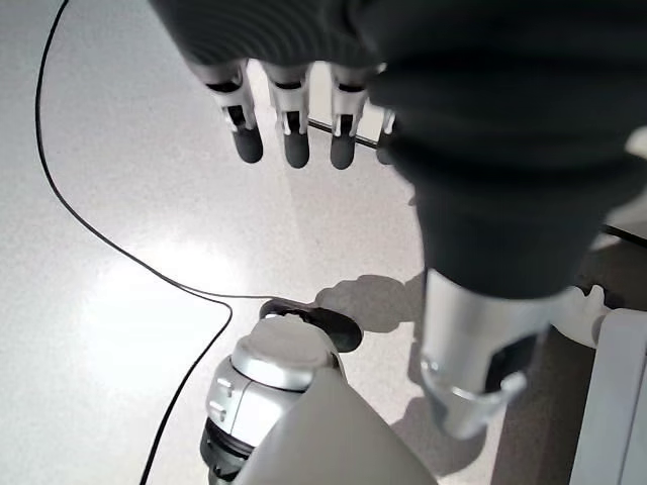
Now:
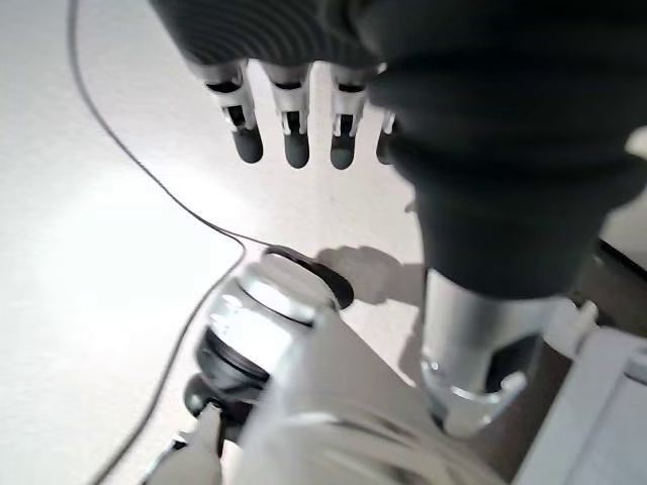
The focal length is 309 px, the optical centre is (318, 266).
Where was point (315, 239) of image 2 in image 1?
[310, 283]
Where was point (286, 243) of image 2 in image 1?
[279, 293]
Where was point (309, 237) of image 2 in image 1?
[303, 283]
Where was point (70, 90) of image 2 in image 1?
[45, 196]
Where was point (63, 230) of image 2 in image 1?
[59, 333]
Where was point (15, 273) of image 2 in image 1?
[19, 387]
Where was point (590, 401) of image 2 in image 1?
[625, 391]
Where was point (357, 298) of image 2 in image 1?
[364, 333]
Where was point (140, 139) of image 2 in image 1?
[120, 228]
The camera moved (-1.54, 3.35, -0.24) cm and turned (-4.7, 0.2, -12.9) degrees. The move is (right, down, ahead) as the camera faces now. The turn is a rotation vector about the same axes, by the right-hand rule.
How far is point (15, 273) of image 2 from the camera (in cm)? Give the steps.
Same point in image 1: (19, 387)
Lens distortion: too large to triangulate
Depth ≈ 57.8 cm
